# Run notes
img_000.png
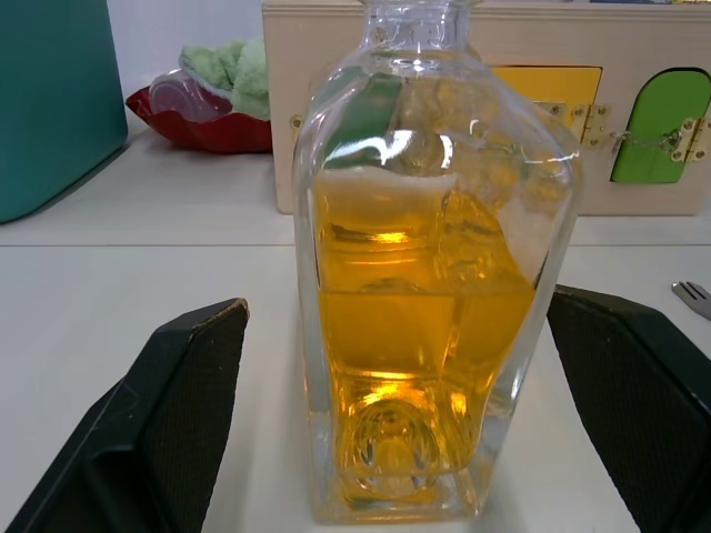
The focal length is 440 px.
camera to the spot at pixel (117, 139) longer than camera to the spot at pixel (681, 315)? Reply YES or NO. YES
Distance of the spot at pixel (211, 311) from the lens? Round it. 9 cm
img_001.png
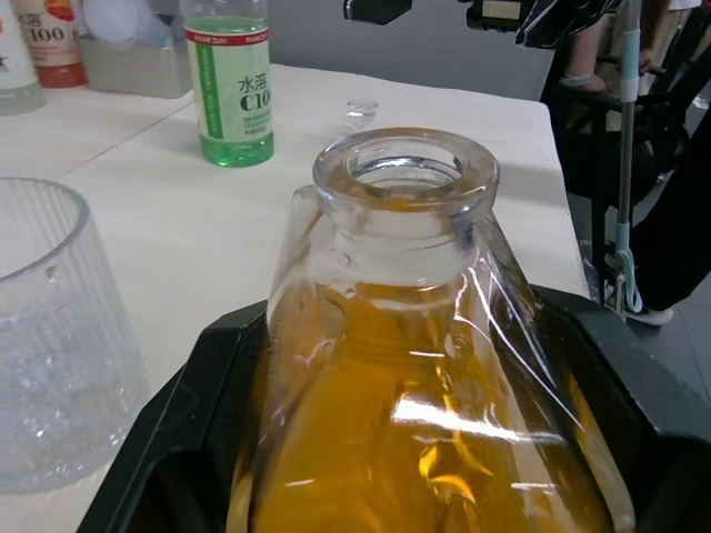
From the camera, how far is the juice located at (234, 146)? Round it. 36 cm
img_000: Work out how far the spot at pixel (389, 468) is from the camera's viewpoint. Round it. 12 cm
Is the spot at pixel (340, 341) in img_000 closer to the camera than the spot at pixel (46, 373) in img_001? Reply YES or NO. YES
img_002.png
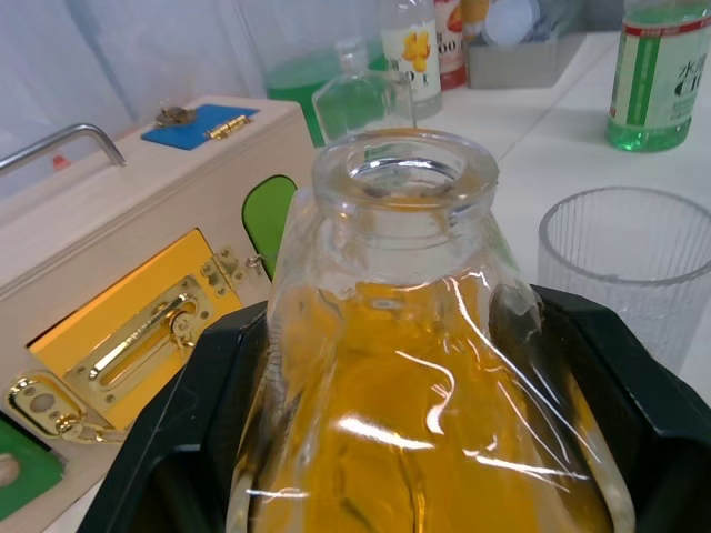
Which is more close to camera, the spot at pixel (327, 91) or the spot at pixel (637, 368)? The spot at pixel (637, 368)
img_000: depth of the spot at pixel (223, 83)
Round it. 44 cm
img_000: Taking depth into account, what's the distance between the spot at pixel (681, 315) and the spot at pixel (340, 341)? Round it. 21 cm
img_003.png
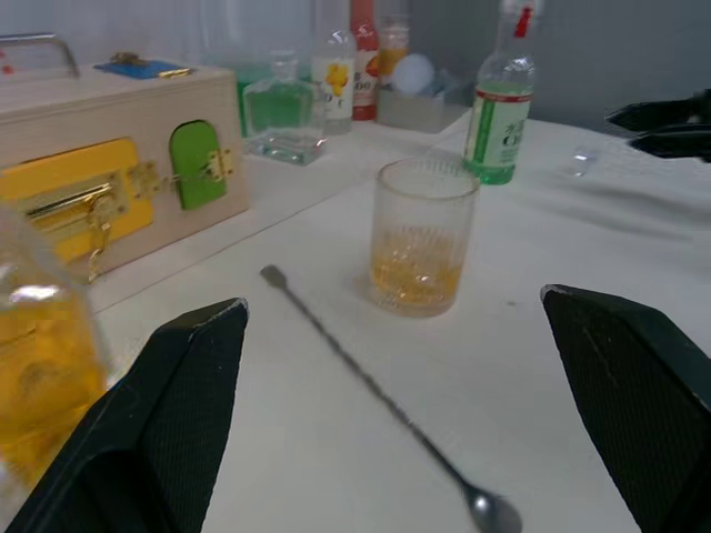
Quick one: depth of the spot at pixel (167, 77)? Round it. 35 cm
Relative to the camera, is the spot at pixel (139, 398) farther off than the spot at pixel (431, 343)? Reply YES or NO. NO
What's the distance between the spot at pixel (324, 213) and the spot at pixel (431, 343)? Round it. 21 cm
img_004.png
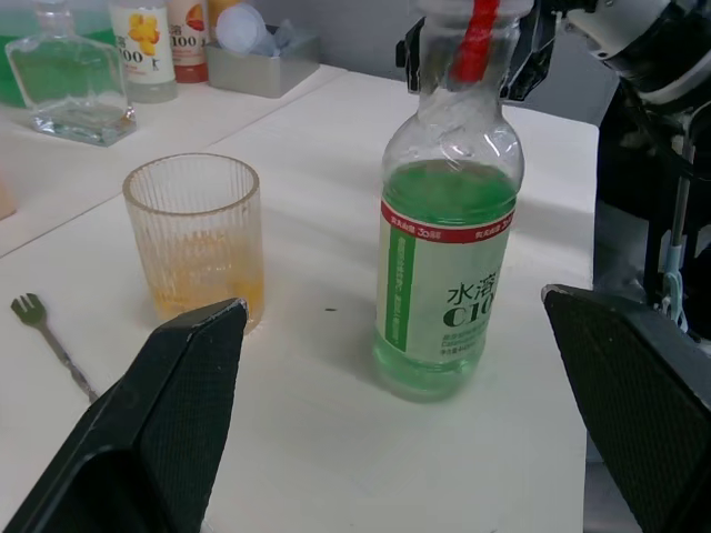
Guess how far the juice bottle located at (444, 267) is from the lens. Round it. 19 cm
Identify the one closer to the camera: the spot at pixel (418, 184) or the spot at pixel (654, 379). The spot at pixel (654, 379)
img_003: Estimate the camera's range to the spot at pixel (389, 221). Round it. 29 cm
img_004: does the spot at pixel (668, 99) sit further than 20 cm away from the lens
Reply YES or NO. YES
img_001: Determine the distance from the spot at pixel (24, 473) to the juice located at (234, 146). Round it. 27 cm
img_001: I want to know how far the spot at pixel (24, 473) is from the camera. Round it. 16 cm
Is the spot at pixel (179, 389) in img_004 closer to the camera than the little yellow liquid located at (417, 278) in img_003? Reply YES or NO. YES
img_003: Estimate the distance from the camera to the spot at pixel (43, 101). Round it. 29 cm
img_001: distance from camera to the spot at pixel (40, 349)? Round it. 13 cm
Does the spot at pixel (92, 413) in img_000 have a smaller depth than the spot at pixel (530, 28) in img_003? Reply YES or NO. YES
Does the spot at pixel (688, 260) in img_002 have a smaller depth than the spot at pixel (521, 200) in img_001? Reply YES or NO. YES
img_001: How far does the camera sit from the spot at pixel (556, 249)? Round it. 31 cm
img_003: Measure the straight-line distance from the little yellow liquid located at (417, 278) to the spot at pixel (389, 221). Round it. 5 cm
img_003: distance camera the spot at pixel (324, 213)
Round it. 45 cm
